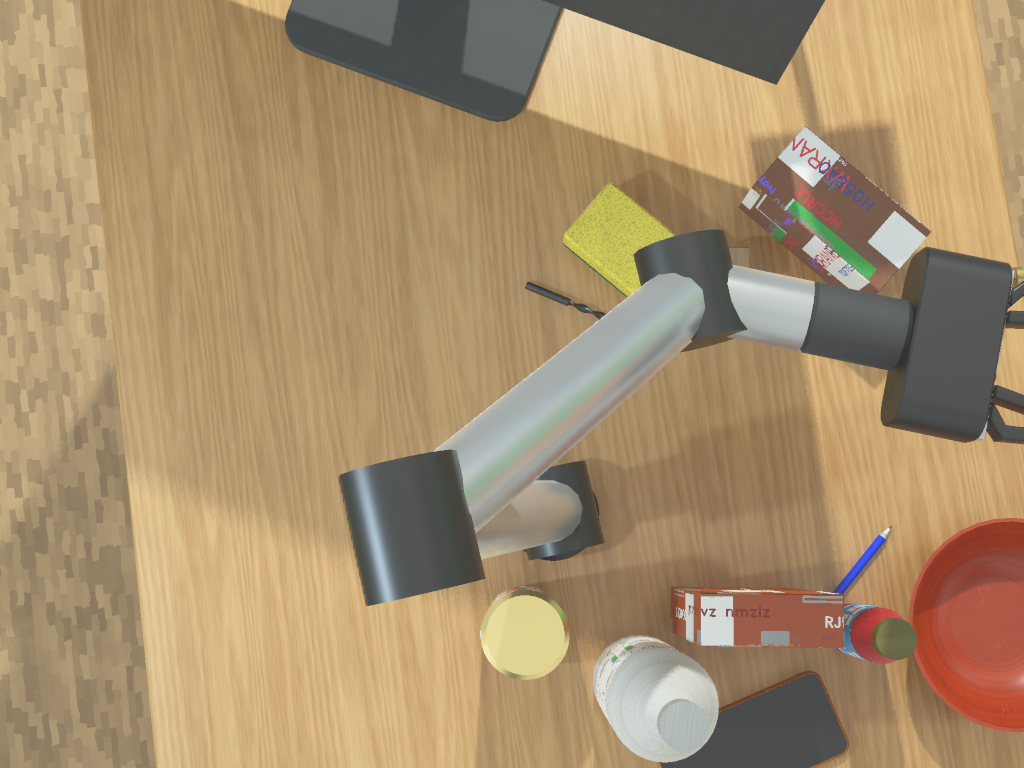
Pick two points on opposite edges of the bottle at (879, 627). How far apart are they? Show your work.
Physical span: about 4.0 cm
Edges: (873, 661), (883, 608)
Span in the image = sqrt((883 - 873)^2 + (661 - 608)^2) = 54 px
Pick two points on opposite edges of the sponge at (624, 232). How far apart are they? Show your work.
Physical span: about 6.5 cm
Edges: (594, 269), (644, 209)
Span in the image = sqrt((644 - 594)^2 + (269 - 209)^2) = 78 px
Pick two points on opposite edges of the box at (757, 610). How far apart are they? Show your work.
Physical span: about 4.1 cm
Edges: (757, 646), (758, 587)
Span in the image = sqrt((758 - 757)^2 + (646 - 587)^2) = 59 px
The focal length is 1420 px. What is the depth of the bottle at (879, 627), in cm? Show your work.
Distance from the camera = focal length * physical span / span in the image = 1420 * 4.0 / 54 = 105.2 cm
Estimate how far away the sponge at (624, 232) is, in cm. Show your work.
Distance from the camera = focal length * physical span / span in the image = 1420 * 6.5 / 78 = 118.3 cm
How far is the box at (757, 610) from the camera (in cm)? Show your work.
Distance from the camera = focal length * physical span / span in the image = 1420 * 4.1 / 59 = 98.7 cm
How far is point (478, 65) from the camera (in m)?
1.21
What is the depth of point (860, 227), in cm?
113.0
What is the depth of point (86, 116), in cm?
216.7
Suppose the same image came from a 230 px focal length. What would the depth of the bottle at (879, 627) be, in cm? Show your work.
Distance from the camera = focal length * physical span / span in the image = 230 * 4.0 / 54 = 17.0 cm
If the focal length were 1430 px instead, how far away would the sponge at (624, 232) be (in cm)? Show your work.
Distance from the camera = focal length * physical span / span in the image = 1430 * 6.5 / 78 = 119.2 cm
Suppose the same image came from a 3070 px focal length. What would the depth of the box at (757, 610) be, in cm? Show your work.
Distance from the camera = focal length * physical span / span in the image = 3070 * 4.1 / 59 = 213.3 cm
